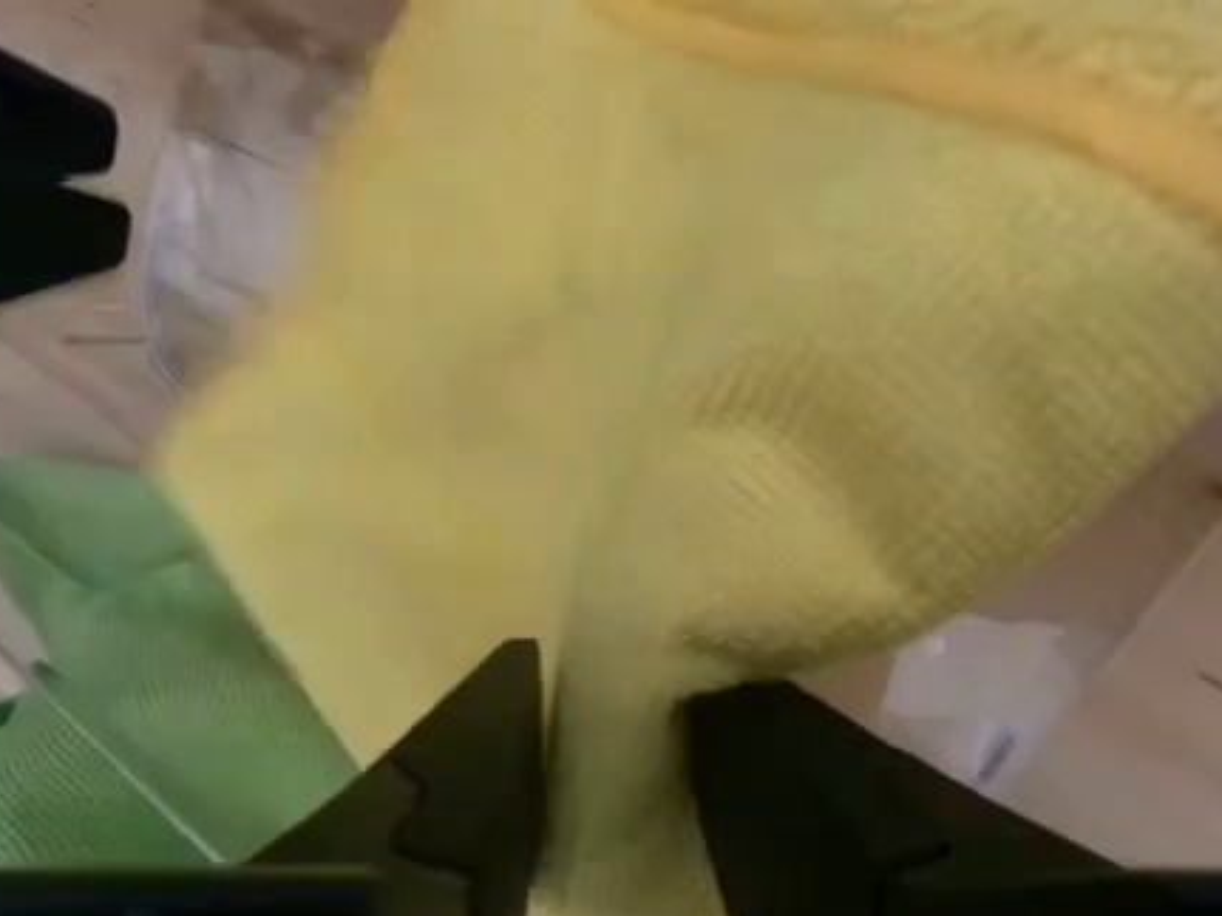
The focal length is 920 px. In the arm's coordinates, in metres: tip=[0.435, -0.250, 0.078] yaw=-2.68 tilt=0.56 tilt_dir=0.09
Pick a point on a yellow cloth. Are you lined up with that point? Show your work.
Yellow cloth: at (965, 245)
Going straight down, the gripper lands at: (624, 673)
Gap right in the picture ≈ 0.033 m
Gap up in the picture ≈ 0.048 m
Picture right, in the arm's axes = (cos(yaw), sin(yaw)) = (cos(-2.68), sin(-2.68)) = (-0.895, -0.445)
Picture up, in the arm's axes = (-sin(yaw), cos(yaw)) = (0.445, -0.895)
Move = gap right * picture right + gap up * picture up = 0.033 * (-0.895, -0.445) + 0.048 * (0.445, -0.895) = (-0.008, -0.058) m
Target = tip + move = (0.435, -0.250) + (-0.008, -0.058) = (0.427, -0.308) m
Distance to move = sqrt((-0.008)^2 + (-0.058)^2) = 0.059 m
Lined up (within 0.02 m)? 0.059 >= 0.02, so no
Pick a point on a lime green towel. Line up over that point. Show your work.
Lime green towel: at (77, 562)
Going straight down, the gripper lands at: (624, 673)
Gap right in the picture ≈ -0.173 m
Gap up in the picture ≈ -0.013 m, ignoring height (the point only appears above the landing spot because of the viewpoint)
Picture right, in the arm's axes = (cos(yaw), sin(yaw)) = (cos(-2.68), sin(-2.68)) = (-0.895, -0.445)
Picture up, in the arm's axes = (-sin(yaw), cos(yaw)) = (0.445, -0.895)
Move = gap right * picture right + gap up * picture up = -0.173 * (-0.895, -0.445) + (-0.013) * (0.445, -0.895) = (0.149, 0.089) m
Target = tip + move = (0.435, -0.250) + (0.149, 0.089) = (0.584, -0.161) m
Distance to move = sqrt(0.149^2 + 0.089^2) = 0.174 m
Lined up already (within 0.02 m)? 0.174 >= 0.02, so no
